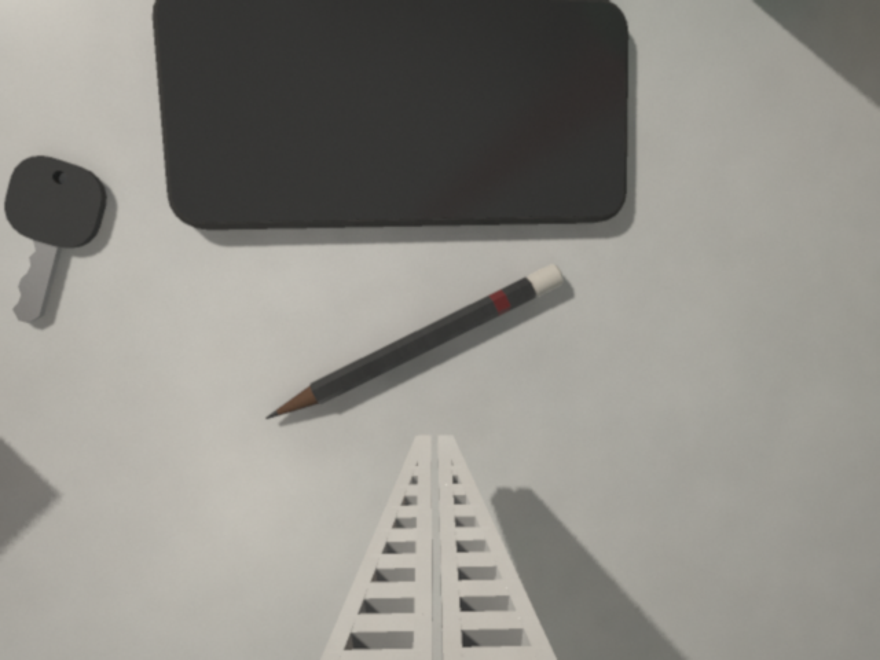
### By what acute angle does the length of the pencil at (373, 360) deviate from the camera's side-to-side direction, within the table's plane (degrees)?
approx. 26°

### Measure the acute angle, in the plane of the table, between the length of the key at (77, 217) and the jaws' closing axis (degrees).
approx. 72°

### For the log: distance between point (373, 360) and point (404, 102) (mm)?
approx. 83mm

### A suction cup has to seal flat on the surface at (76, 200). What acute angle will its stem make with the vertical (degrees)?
approx. 0°

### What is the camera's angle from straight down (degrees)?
approx. 10°

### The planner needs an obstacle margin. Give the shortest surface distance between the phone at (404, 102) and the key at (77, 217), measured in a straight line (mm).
approx. 20mm

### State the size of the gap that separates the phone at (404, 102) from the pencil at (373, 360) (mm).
approx. 14mm

